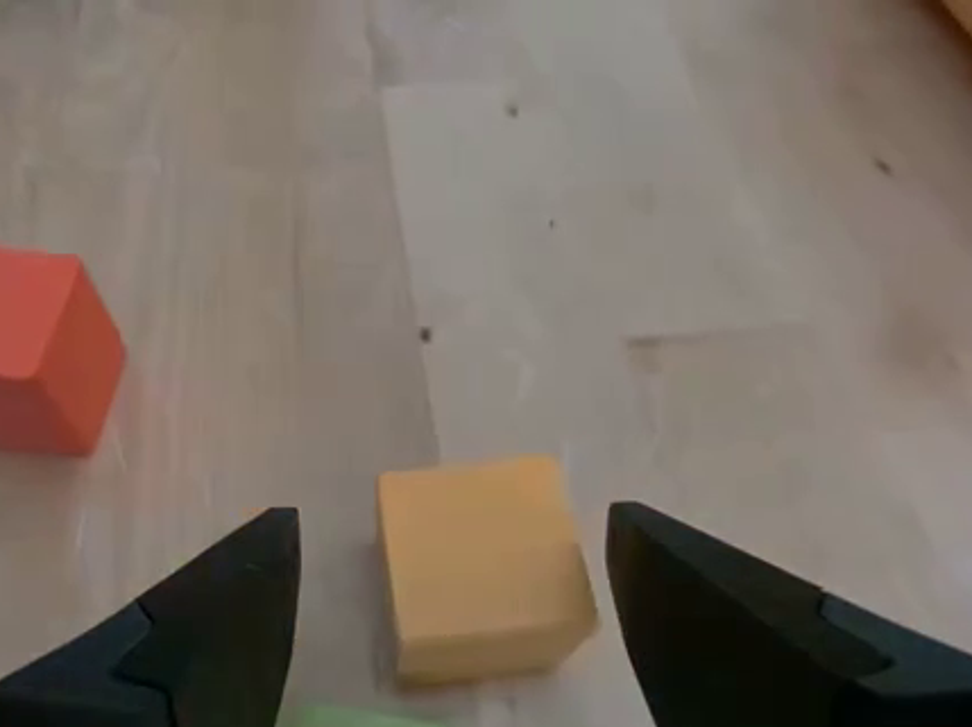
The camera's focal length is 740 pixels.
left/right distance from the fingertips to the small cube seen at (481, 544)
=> 0.006 m right
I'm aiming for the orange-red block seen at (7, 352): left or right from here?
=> Left
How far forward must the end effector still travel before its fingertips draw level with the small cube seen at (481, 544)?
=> About 0.005 m
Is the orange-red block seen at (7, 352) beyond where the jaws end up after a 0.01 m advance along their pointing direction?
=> Yep
